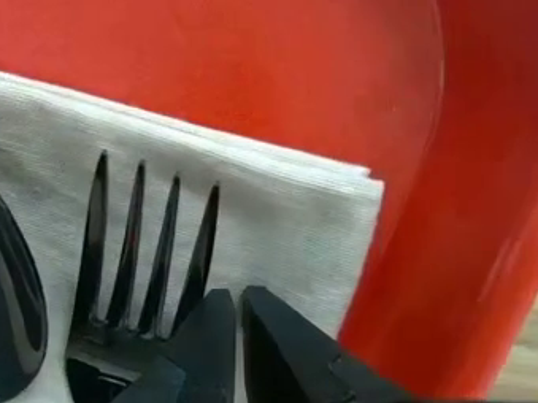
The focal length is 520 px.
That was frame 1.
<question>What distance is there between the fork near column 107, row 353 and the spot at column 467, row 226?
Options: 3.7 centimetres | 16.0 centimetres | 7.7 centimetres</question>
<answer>7.7 centimetres</answer>
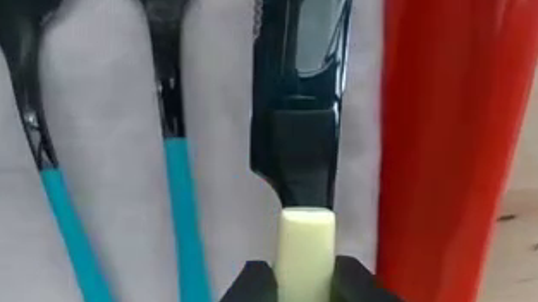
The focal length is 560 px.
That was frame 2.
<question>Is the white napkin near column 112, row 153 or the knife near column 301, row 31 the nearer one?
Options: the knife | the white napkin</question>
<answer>the knife</answer>
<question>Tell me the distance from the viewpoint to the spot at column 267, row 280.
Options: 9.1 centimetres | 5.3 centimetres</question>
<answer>9.1 centimetres</answer>
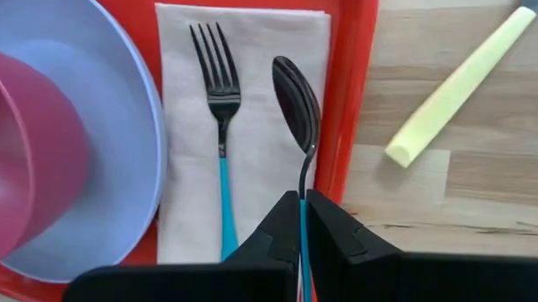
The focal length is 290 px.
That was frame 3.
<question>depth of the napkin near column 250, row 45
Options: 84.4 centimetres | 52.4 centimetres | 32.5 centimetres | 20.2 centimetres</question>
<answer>20.2 centimetres</answer>
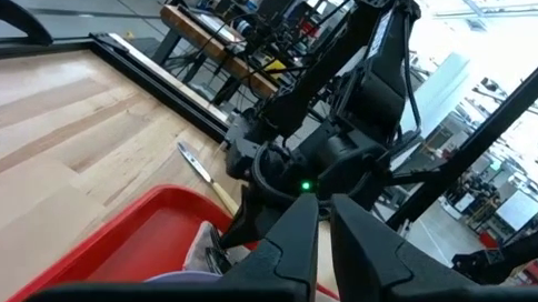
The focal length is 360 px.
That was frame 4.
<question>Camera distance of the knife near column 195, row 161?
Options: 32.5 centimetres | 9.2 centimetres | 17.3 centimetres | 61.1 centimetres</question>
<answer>61.1 centimetres</answer>
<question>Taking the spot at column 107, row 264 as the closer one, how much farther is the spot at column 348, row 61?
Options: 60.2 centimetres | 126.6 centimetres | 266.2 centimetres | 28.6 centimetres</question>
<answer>28.6 centimetres</answer>
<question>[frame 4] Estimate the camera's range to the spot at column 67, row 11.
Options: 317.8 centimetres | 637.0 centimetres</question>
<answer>317.8 centimetres</answer>
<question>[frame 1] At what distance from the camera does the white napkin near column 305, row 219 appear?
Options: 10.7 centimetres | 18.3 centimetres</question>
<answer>10.7 centimetres</answer>
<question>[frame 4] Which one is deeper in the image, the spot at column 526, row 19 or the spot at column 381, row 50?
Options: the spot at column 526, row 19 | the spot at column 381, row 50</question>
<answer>the spot at column 526, row 19</answer>
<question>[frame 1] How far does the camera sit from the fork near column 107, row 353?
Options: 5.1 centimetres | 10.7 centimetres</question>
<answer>10.7 centimetres</answer>
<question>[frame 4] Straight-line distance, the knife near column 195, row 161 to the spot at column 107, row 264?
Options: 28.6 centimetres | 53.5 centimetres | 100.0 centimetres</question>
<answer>28.6 centimetres</answer>
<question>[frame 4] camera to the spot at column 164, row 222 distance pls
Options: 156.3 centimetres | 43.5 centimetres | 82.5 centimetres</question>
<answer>43.5 centimetres</answer>
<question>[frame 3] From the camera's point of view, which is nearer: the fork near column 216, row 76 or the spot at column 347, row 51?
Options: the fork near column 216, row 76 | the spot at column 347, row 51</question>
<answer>the spot at column 347, row 51</answer>
